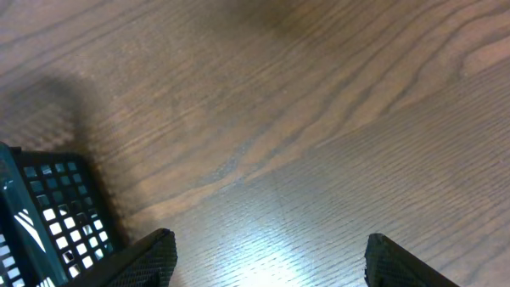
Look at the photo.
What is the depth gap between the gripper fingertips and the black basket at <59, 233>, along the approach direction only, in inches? 3.7 in or so.
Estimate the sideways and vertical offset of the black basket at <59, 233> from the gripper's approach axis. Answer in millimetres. Go 165 mm left and 76 mm down.
